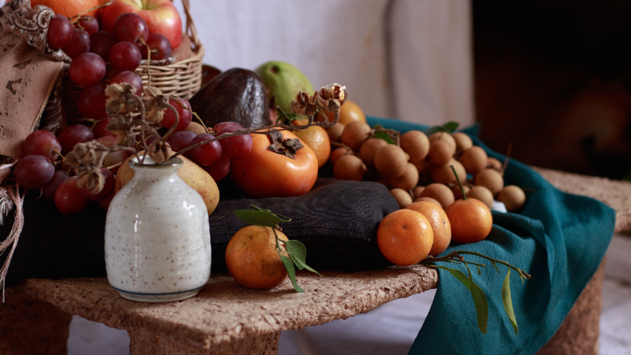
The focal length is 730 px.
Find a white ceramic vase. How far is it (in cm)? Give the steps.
Pixel: (157, 235)
Edge pixels: (147, 156), (158, 301)
Apparent size = sqrt((158 - 147)^2 + (301 - 156)^2) = 145 px
Physical size ≈ 9.4 cm
Depth = focal length * physical size / apparent size = 730 * 9.4 / 145 = 47.3 cm
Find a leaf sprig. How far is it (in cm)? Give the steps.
Pixel: (475, 288)
Edge pixels: (427, 256), (518, 330)
Apparent size = sqrt((518 - 427)^2 + (330 - 256)^2) = 117 px
Physical size ≈ 8.7 cm
Depth = focal length * physical size / apparent size = 730 * 8.7 / 117 = 54.3 cm
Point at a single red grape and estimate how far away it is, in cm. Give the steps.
Pixel: (33, 172)
Edge pixels: (15, 179), (54, 165)
Apparent size = sqrt((54 - 15)^2 + (179 - 165)^2) = 41 px
Physical size ≈ 3.1 cm
Depth = focal length * physical size / apparent size = 730 * 3.1 / 41 = 55.2 cm
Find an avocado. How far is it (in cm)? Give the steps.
Pixel: (232, 100)
Edge pixels: (189, 100), (267, 100)
Apparent size = 267 - 189 = 78 px
Physical size ≈ 7.3 cm
Depth = focal length * physical size / apparent size = 730 * 7.3 / 78 = 68.3 cm
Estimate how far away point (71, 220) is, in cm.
53.9
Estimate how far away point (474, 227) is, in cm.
62.4
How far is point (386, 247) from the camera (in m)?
0.550
